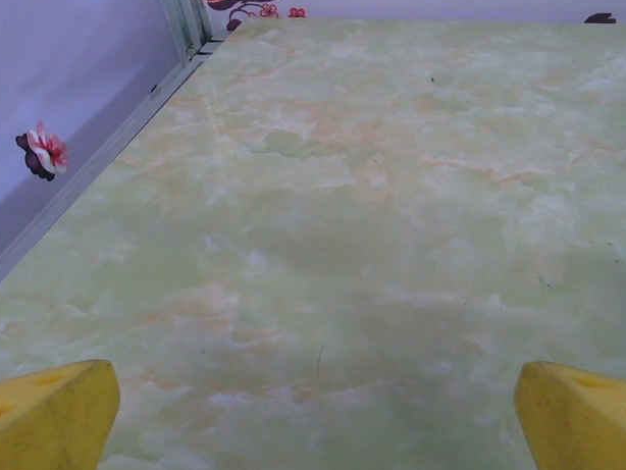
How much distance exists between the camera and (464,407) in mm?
151

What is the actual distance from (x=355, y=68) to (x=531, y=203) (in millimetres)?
188

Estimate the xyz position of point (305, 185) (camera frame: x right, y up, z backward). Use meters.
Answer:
(-0.005, 0.030, -0.242)

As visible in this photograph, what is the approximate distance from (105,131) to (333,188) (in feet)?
0.82

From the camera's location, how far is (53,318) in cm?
19.4

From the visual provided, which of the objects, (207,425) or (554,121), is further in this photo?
(554,121)

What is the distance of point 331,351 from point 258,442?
4.5cm

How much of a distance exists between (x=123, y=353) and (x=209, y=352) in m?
0.04

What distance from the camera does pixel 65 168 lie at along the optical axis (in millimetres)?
330

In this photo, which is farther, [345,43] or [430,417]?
[345,43]

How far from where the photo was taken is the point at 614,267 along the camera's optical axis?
0.18 meters

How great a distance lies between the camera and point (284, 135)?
27.8 centimetres

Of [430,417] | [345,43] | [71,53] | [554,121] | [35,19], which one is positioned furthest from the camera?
[345,43]

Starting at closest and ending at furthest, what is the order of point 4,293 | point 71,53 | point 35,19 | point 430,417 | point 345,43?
point 430,417, point 4,293, point 35,19, point 71,53, point 345,43

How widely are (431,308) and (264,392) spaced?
8.1 cm

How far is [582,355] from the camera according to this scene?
0.525 ft

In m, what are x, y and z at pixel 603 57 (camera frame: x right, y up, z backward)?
(0.227, 0.139, -0.311)

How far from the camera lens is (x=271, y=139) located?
0.907ft

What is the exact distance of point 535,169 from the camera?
0.764 ft

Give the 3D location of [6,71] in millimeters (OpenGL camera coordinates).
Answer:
(-215, 114, -276)

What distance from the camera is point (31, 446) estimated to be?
67 millimetres

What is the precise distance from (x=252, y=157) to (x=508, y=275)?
16.8cm
